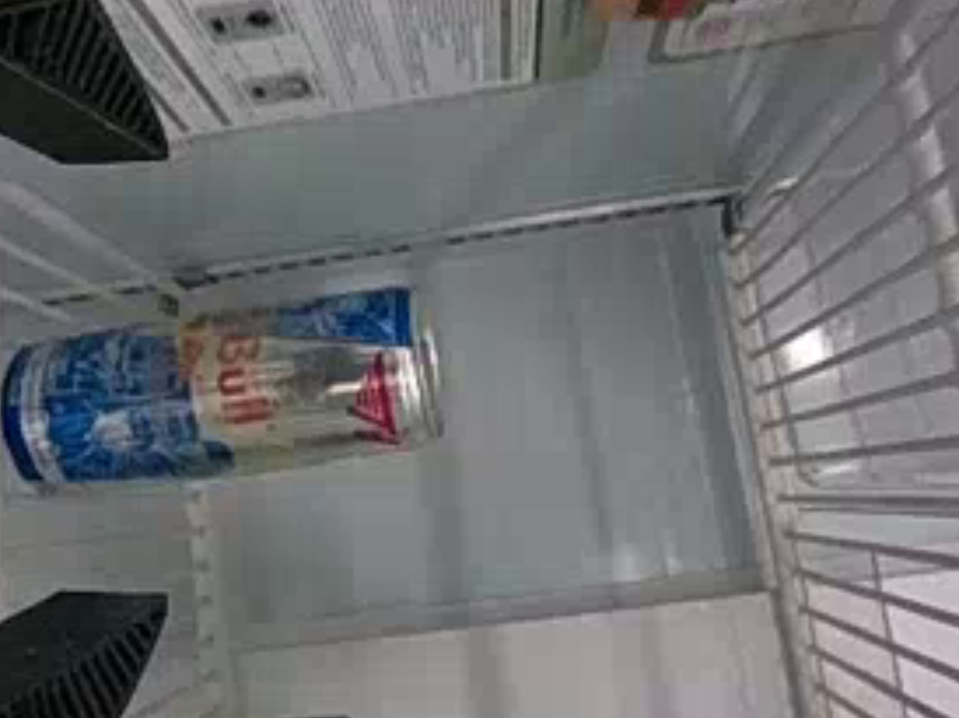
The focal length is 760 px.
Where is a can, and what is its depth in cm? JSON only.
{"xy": [302, 376], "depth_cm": 22.4}
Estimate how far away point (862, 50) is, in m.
0.244
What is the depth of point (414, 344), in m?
0.227
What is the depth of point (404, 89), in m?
0.242
